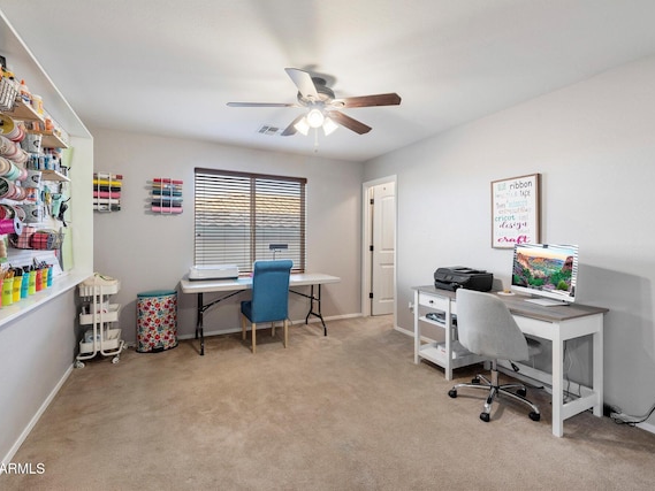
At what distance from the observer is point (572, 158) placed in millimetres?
2441

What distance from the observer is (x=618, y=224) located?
7.22ft

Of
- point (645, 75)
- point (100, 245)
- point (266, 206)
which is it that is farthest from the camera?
point (266, 206)

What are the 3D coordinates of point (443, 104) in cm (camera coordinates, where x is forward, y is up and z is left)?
(281, 124, -102)

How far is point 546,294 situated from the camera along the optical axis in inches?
93.4

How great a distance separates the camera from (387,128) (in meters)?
3.43

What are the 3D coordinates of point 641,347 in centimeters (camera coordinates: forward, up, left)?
(210, -67, -206)

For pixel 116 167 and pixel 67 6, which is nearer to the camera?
pixel 67 6

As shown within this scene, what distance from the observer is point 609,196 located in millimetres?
2247

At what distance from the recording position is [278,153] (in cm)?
437

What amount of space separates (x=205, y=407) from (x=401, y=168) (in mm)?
3386

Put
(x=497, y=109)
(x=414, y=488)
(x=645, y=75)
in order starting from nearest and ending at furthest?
(x=414, y=488)
(x=645, y=75)
(x=497, y=109)

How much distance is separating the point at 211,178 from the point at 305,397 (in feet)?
9.28

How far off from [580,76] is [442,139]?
4.47 feet

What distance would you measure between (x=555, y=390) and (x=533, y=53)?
7.04ft

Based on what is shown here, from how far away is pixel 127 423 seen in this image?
2.12m

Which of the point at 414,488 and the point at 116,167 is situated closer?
the point at 414,488

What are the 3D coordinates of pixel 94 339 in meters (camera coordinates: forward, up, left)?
(3.10, -0.90, 2.21)

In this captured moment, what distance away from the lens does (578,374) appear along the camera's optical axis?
7.96ft

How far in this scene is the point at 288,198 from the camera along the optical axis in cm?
450

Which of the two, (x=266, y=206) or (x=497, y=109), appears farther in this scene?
(x=266, y=206)

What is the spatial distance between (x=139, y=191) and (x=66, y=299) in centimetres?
134

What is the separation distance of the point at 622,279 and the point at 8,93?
3.67 meters
